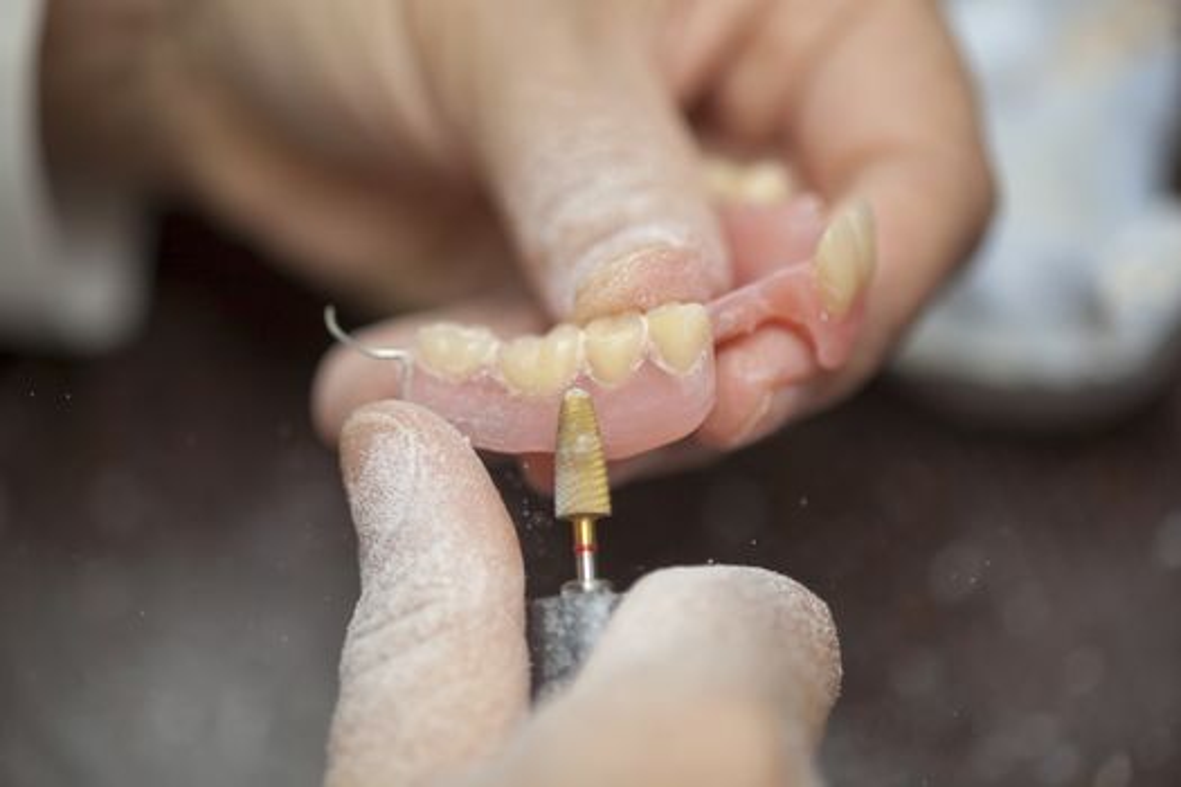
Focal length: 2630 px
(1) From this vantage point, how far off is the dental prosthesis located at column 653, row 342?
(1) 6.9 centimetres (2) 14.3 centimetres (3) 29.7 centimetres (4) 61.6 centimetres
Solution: 3
